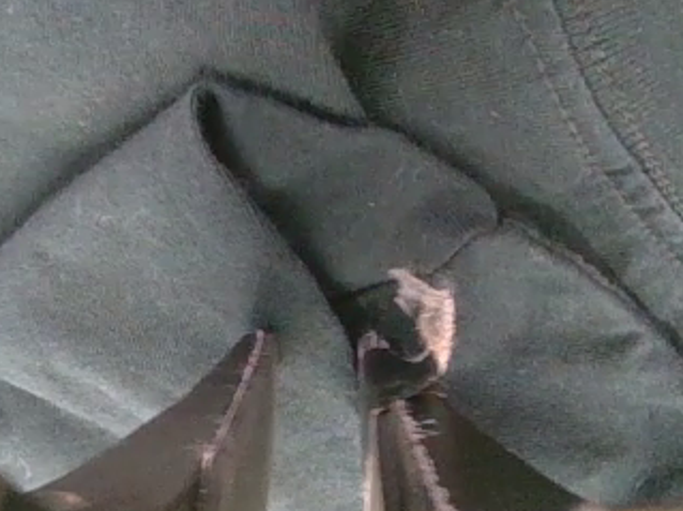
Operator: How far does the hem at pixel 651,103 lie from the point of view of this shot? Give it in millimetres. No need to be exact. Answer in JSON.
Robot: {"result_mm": 112}
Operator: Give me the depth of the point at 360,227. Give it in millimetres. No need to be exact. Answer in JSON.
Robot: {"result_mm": 130}
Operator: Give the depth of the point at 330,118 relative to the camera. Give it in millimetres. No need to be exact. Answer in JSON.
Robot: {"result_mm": 120}
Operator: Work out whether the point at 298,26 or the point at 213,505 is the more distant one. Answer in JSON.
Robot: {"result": "point at 298,26"}
